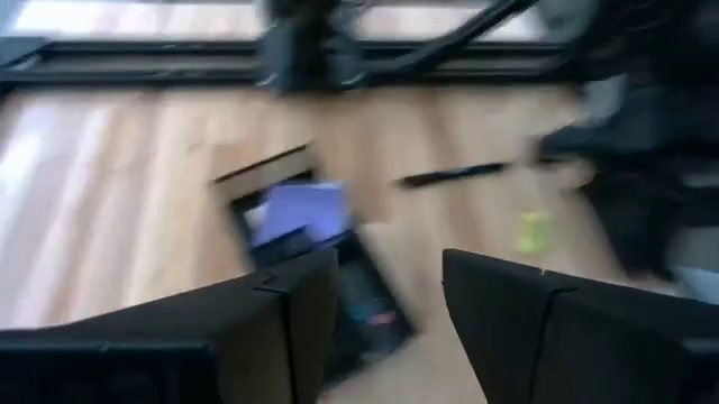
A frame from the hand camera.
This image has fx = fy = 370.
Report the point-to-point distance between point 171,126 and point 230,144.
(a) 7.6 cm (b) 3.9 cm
(a)
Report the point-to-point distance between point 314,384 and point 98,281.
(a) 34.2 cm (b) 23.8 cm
(a)
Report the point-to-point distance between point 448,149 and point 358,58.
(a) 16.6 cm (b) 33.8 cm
(a)
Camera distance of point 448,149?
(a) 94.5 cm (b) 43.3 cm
(b)
